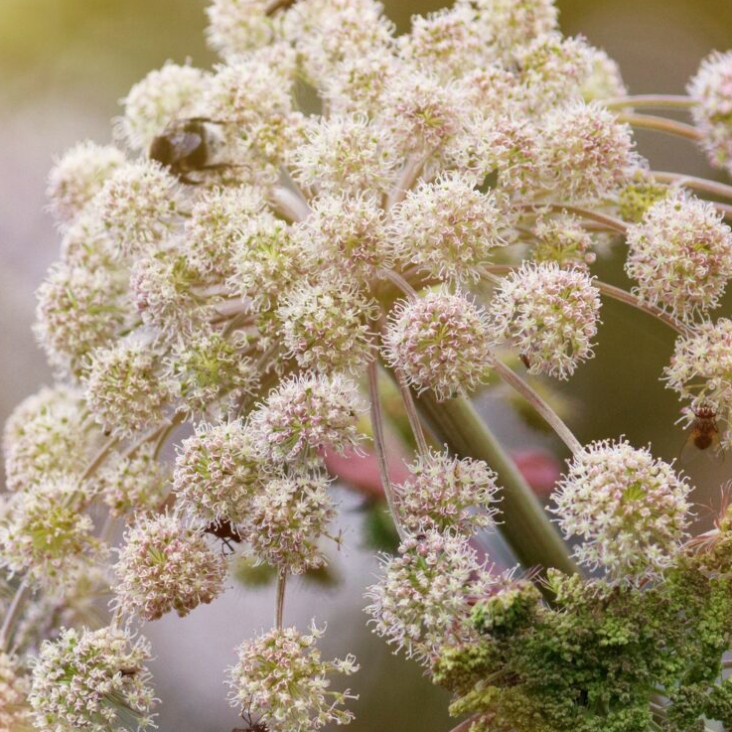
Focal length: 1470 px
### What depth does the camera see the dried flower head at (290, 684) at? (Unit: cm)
18.7

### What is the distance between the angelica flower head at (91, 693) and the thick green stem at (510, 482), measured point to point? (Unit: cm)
6.5

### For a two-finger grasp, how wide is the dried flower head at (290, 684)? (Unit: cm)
1.7

